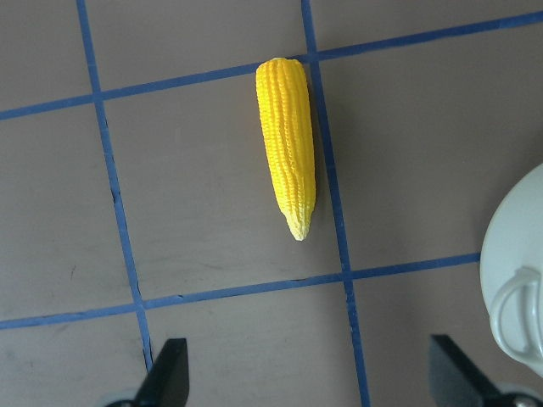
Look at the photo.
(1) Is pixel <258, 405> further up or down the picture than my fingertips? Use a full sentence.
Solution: Pixel <258, 405> is further down in the picture.
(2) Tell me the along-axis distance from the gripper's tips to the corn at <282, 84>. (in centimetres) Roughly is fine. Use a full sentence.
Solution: The approach depth from the fingertips to the corn at <282, 84> is about 23 cm.
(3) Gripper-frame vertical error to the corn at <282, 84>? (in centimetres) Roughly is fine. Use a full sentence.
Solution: The gripper's vertical error to the corn at <282, 84>, expressed in its own frame, is 15 cm up.
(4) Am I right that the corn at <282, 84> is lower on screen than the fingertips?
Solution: No.
